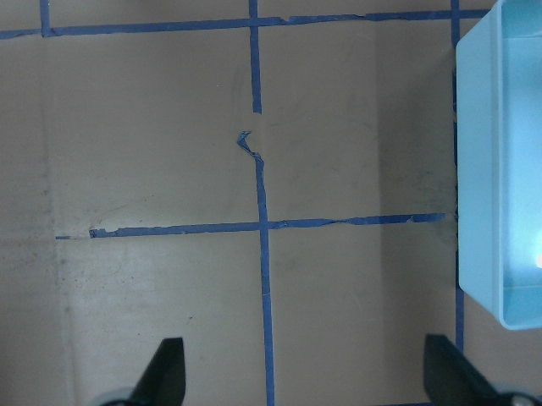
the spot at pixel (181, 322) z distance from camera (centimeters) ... 48.4
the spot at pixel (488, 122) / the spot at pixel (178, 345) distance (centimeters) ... 37.4
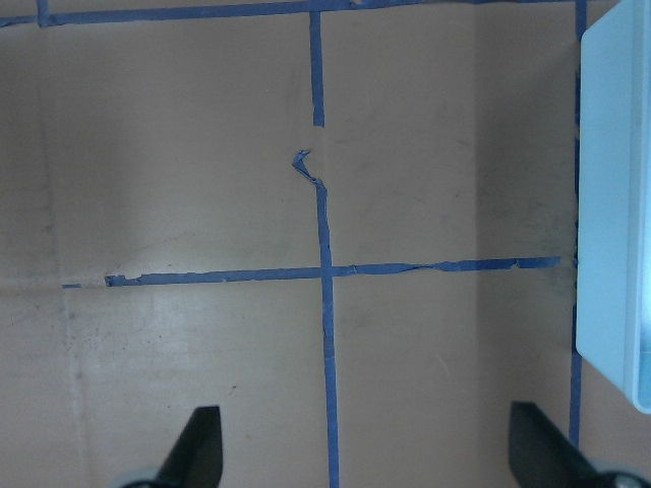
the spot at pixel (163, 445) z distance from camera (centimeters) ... 46.8
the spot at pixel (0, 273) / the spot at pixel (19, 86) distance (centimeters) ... 17.7
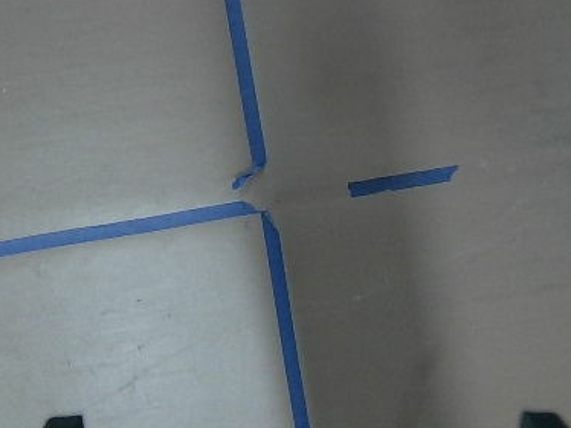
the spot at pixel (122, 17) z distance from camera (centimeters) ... 45.1
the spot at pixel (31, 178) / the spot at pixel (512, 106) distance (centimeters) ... 32.6
